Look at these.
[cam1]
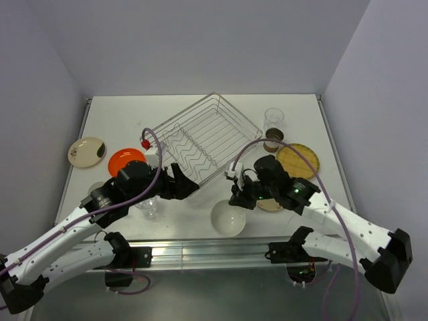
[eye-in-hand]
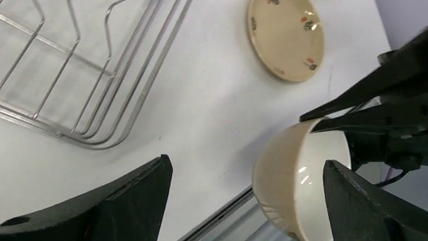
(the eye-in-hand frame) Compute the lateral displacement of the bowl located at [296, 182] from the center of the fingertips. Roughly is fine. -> 3 cm to the right.
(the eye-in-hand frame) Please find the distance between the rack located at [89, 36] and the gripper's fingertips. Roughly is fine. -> ~26 cm.
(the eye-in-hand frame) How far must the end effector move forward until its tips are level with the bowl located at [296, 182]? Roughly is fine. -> ~4 cm.
